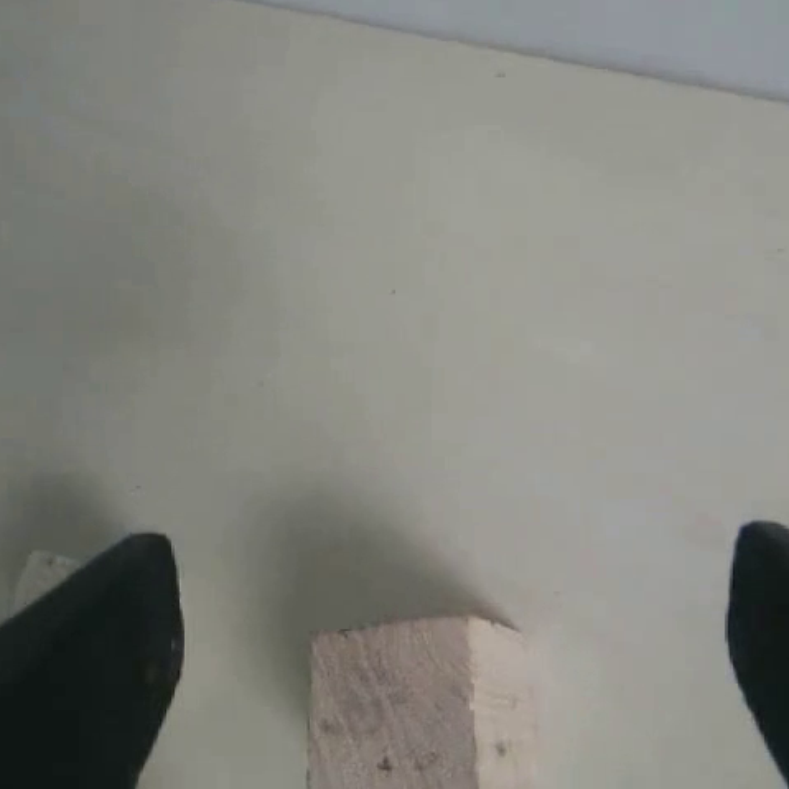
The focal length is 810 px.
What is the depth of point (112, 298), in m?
0.428
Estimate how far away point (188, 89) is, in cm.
48.3
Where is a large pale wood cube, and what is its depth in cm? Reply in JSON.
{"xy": [424, 705], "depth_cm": 22.1}
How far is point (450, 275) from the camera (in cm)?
34.6
